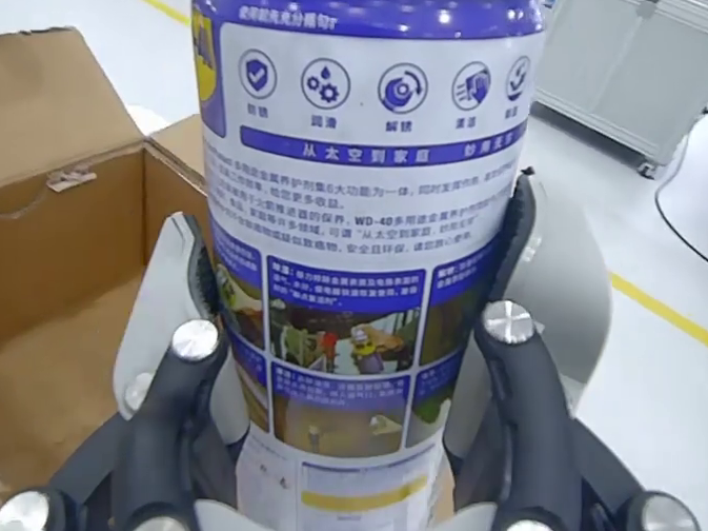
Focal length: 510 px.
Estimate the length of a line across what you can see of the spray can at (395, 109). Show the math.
Actual size ≈ 5.4 cm
Endpoints: (201, 102), (527, 114)
Apparent size = sqrt((527 - 201)^2 + (114 - 102)^2) = 326 px
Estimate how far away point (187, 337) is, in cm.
8.7
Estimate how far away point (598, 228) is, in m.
2.168
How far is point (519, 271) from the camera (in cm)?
9.2
